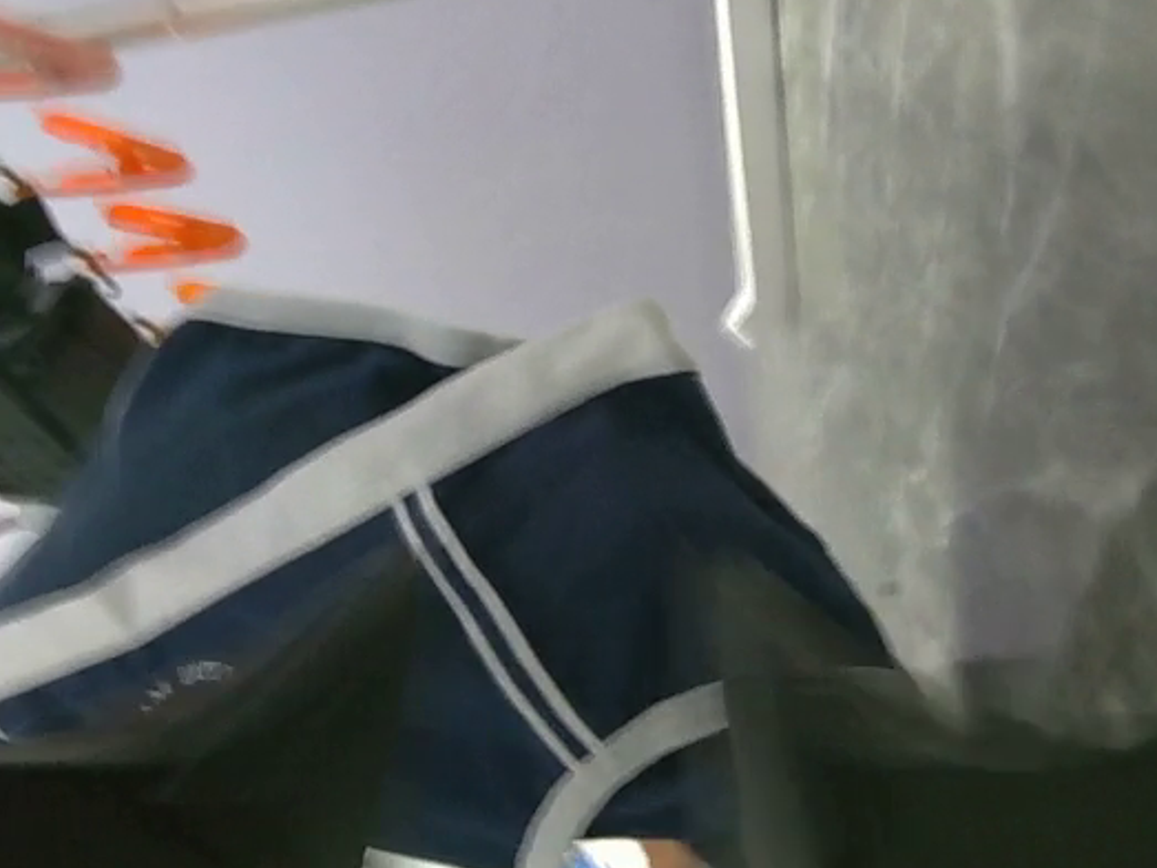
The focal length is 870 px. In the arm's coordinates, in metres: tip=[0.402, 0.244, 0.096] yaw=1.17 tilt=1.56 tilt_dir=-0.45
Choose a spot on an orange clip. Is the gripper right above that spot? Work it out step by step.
Orange clip: at (47, 65)
Going straight down, the gripper lands at: (1087, 514)
Error right in the image: about -0.003 m
Error up in the image: about -0.292 m (measured in the arm's xy plane; from this camera angle, the point appears above the landing spot)
Image right, in the arm's axes = (cos(yaw), sin(yaw)) = (cos(1.17), sin(1.17)) = (0.390, 0.921)
Image up, in the arm's axes = (-sin(yaw), cos(yaw)) = (-0.921, 0.390)
Move = error right * image right + error up * image up = -0.003 * (0.390, 0.921) + (-0.292) * (-0.921, 0.390) = (0.268, -0.117) m
Target = tip + move = (0.402, 0.244) + (0.268, -0.117) = (0.670, 0.127) m
Distance to move = sqrt(0.268^2 + (-0.117)^2) = 0.292 m
Lined up (within 0.02 m)? 0.292 >= 0.02, so no
